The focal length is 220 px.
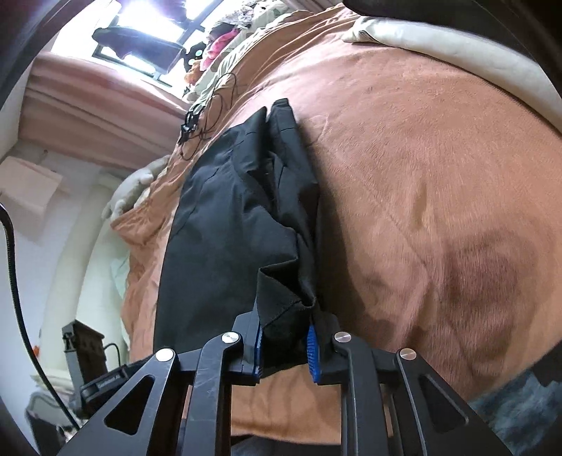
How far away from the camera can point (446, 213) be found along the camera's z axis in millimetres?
98

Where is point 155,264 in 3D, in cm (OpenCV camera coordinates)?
(-51.3, 9.5, 75.8)

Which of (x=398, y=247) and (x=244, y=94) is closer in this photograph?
(x=398, y=247)

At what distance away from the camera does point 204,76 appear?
3.944 ft

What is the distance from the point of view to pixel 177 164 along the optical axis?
2.729ft

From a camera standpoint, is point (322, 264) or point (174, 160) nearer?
point (322, 264)

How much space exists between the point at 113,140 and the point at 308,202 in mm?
1986

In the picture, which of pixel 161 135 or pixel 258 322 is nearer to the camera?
pixel 258 322

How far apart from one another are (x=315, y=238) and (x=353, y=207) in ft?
0.118

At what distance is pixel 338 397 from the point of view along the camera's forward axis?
109 mm

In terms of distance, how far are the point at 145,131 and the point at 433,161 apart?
189.8 cm

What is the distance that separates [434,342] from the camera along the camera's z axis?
0.270 ft

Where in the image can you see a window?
(140,17)

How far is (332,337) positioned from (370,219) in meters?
0.087

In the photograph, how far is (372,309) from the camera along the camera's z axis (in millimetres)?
116

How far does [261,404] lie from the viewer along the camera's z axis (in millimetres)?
149

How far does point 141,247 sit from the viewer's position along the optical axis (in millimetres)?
1018

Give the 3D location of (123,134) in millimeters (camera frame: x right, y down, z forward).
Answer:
(-1314, -871, 1256)
